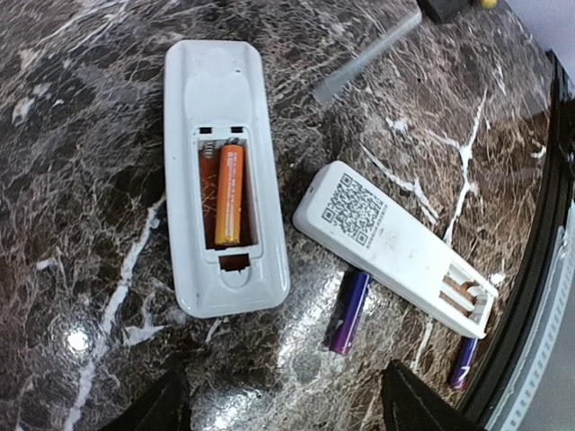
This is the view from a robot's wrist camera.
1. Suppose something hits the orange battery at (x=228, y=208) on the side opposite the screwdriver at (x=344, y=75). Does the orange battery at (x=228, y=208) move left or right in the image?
right
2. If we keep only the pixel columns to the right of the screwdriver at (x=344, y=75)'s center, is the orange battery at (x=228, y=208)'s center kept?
no
